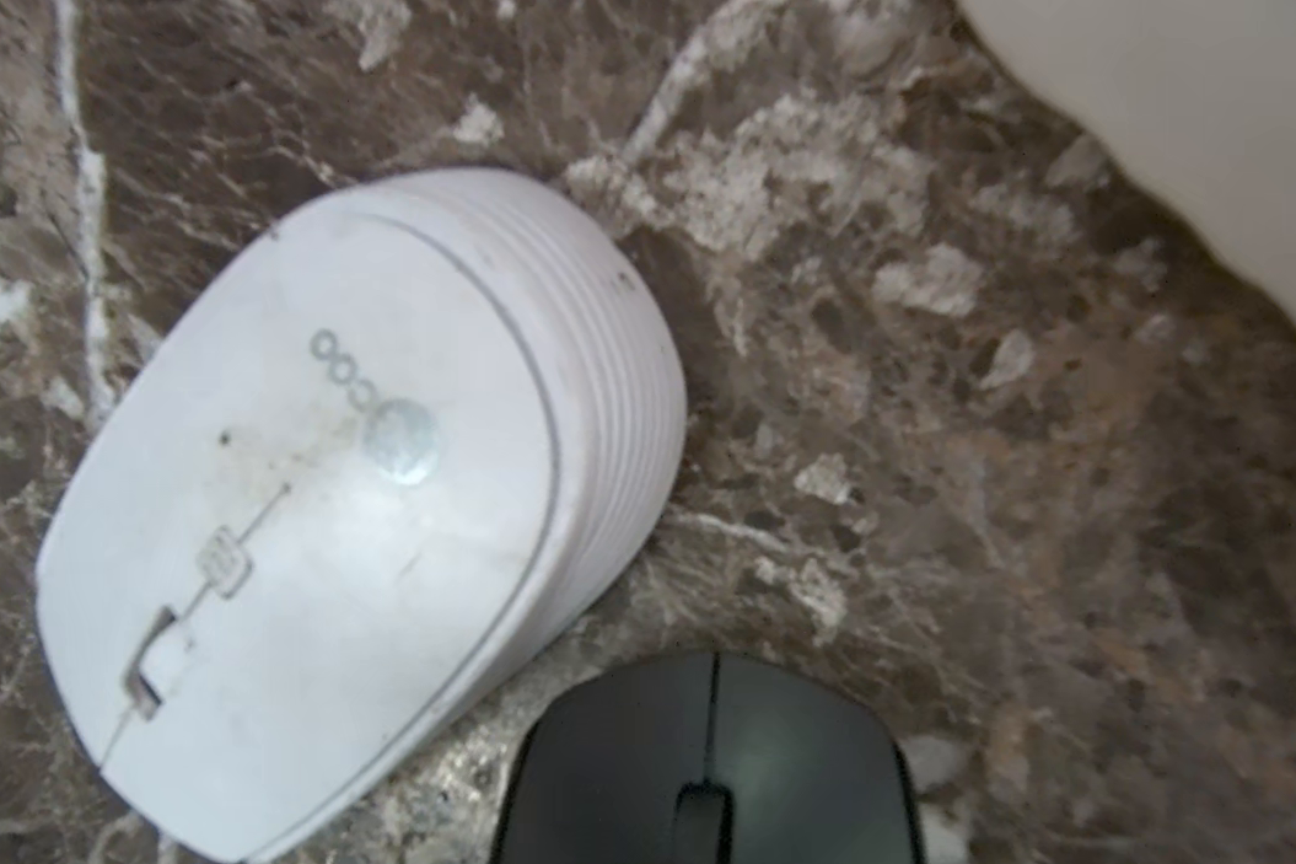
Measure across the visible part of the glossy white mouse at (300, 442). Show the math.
Physical size ≈ 5.8 cm
Edge pixels: (190, 310), (500, 680)
Apparent size = √((500 − 190)² + (680 − 310)²) = 483 px
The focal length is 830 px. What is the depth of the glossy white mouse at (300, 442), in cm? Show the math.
Distance = focal length × physical size ÷ apparent size = 830 × 5.8 ÷ 483 = 10.0 cm
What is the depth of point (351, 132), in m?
0.130
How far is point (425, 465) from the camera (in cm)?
9.6
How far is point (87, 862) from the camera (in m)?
0.131
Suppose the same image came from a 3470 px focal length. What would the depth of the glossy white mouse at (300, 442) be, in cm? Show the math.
Distance = focal length × physical size ÷ apparent size = 3470 × 5.8 ÷ 483 = 41.7 cm
